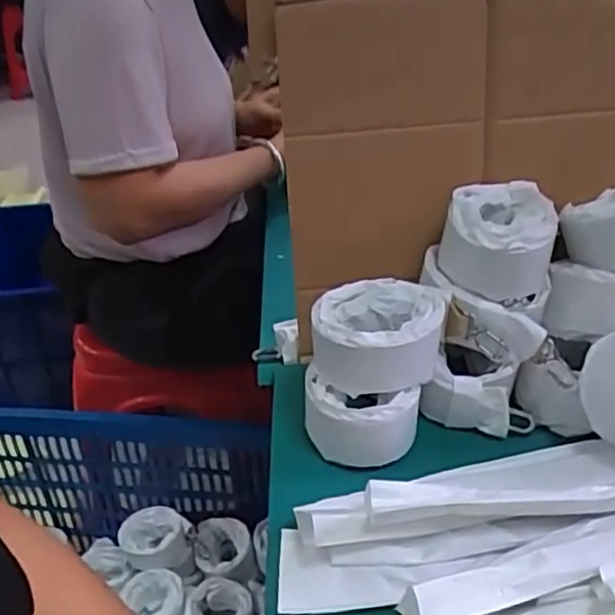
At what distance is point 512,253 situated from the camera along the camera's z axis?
481 mm

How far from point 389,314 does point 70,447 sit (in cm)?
74.6

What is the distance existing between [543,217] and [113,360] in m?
0.764

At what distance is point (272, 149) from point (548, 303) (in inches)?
17.91

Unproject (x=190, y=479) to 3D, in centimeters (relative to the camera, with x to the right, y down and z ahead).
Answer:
(-18.9, 27.8, 108.9)

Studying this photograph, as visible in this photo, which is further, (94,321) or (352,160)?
(94,321)

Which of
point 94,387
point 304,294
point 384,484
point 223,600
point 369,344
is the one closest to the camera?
point 384,484

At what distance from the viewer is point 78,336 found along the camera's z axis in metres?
1.098

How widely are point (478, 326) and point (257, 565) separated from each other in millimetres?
649

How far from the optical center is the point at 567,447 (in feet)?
1.671

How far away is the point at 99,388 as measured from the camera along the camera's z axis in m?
1.117

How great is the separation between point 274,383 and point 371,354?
0.154 metres

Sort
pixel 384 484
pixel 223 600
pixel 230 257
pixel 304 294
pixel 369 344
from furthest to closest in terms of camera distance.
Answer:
pixel 223 600
pixel 230 257
pixel 304 294
pixel 369 344
pixel 384 484

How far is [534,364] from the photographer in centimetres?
50.9

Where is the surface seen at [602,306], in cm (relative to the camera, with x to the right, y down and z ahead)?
(22.7, -0.1, 52.4)

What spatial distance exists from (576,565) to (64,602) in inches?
10.59

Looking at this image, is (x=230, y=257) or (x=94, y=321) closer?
(x=230, y=257)

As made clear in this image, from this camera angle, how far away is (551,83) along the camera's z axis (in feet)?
1.727

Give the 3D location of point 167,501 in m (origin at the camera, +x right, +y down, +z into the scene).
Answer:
(-0.231, 0.320, 1.116)

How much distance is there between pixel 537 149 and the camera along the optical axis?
0.575 metres

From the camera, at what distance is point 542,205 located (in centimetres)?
51.2

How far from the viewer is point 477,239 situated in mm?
496

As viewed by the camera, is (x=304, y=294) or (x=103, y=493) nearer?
(x=304, y=294)
